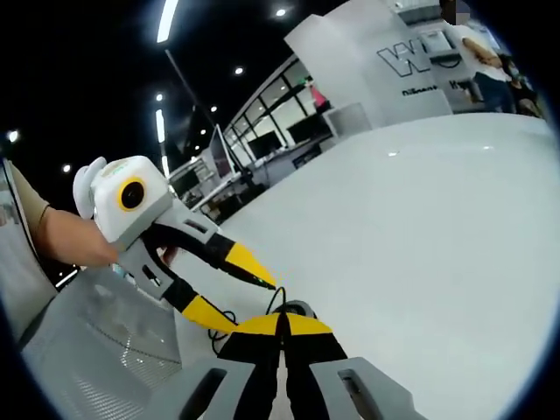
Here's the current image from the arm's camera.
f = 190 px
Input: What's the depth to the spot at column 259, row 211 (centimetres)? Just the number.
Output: 52.2
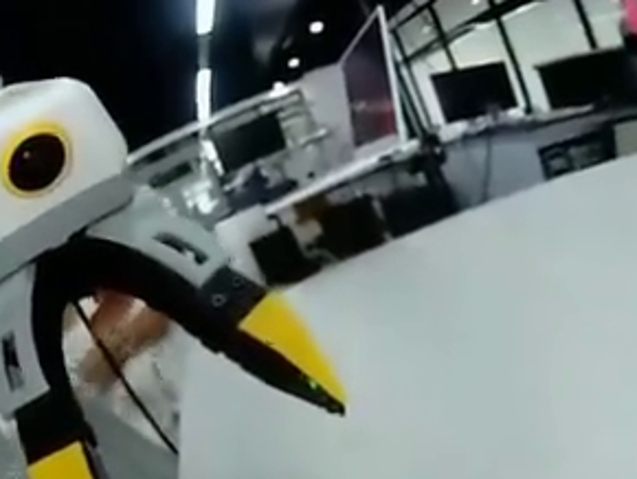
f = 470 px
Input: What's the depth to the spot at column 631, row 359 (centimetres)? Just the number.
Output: 20.4
